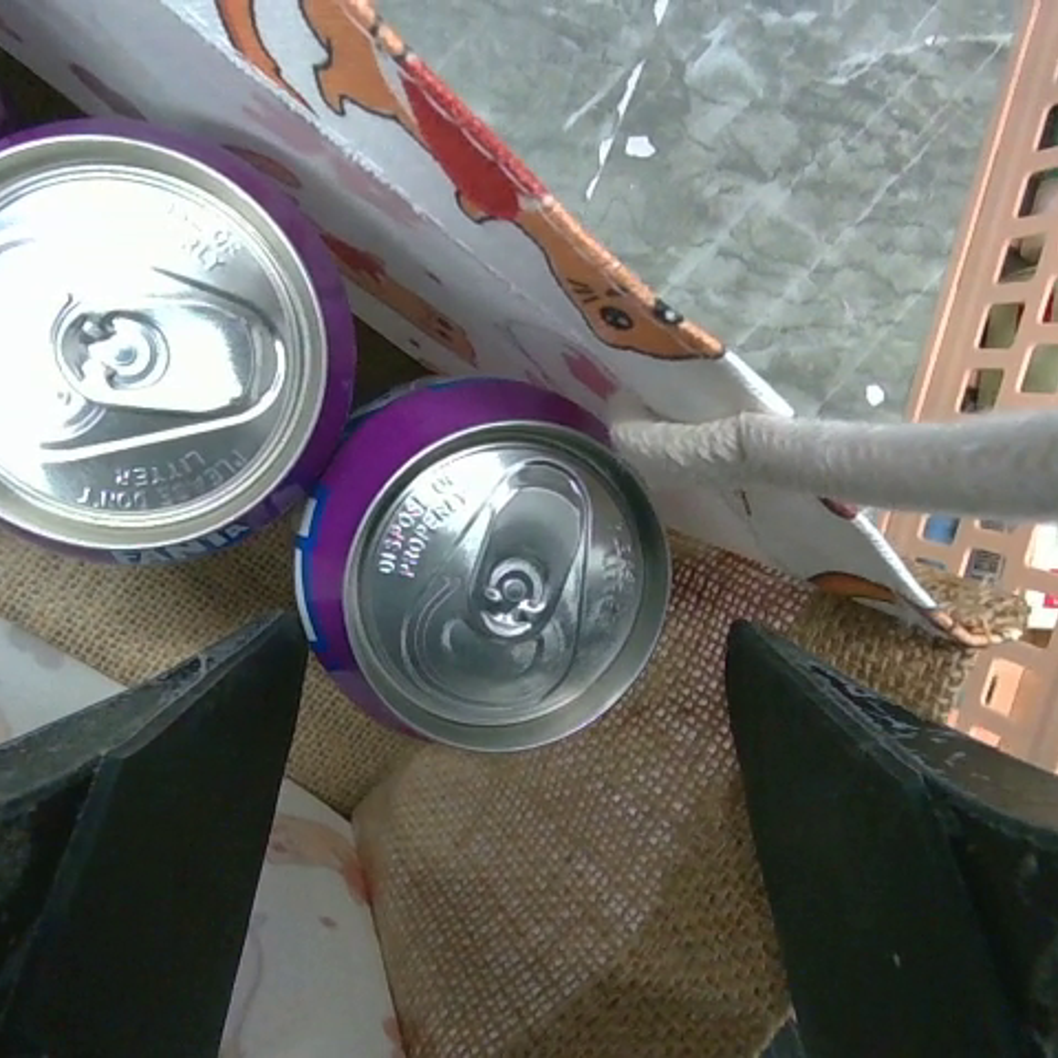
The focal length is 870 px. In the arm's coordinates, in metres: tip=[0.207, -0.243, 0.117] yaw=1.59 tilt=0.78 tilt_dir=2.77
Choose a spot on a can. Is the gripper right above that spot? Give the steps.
Can: pixel (120, 320)
Spot straight below the gripper: (529, 643)
Gap right in the picture ≈ -0.060 m
Gap up in the picture ≈ 0.052 m
Picture right, in the arm's axes = (cos(yaw), sin(yaw)) = (cos(1.59), sin(1.59)) = (-0.019, 1.000)
Picture up, in the arm's axes = (-sin(yaw), cos(yaw)) = (-1.000, -0.019)
Move = gap right · picture right + gap up · picture up = -0.060 · (-0.019, 1.000) + 0.052 · (-1.000, -0.019) = (-0.051, -0.061) m
Goal = tip + move = (0.207, -0.243) + (-0.051, -0.061) = (0.156, -0.304) m
Length of the move = √((-0.051)² + (-0.061)²) = 0.080 m
Lined up (within 0.02 m)? 0.080 ≥ 0.02, so no
